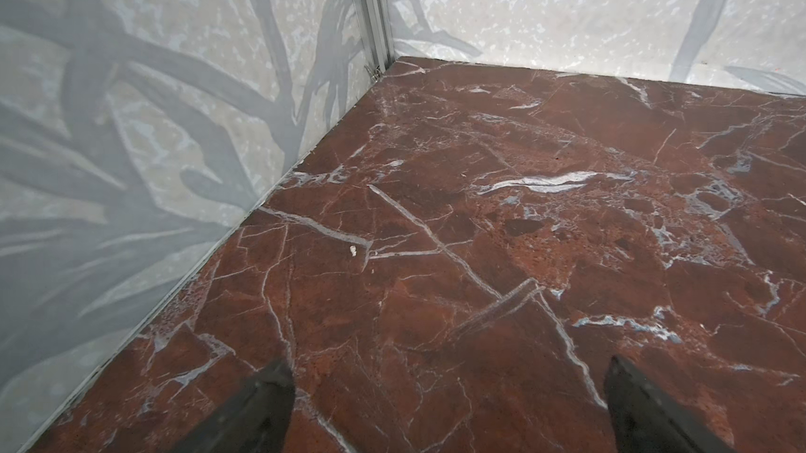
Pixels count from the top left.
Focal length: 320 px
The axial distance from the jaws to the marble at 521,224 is 13.6 cm.
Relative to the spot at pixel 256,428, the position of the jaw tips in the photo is higher.
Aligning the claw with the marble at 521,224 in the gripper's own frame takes 5.5 cm right and 3.4 cm down.
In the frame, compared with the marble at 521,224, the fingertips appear lower.
